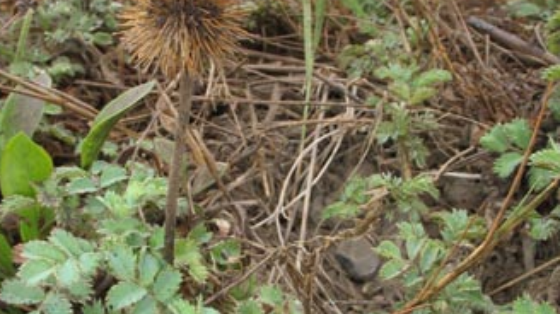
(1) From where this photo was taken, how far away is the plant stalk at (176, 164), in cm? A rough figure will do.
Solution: 34 centimeters
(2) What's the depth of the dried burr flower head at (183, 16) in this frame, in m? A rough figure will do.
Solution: 0.32 meters
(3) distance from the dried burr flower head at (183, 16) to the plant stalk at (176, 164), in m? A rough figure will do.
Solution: 0.04 meters
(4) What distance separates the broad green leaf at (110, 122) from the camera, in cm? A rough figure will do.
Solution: 36 centimeters
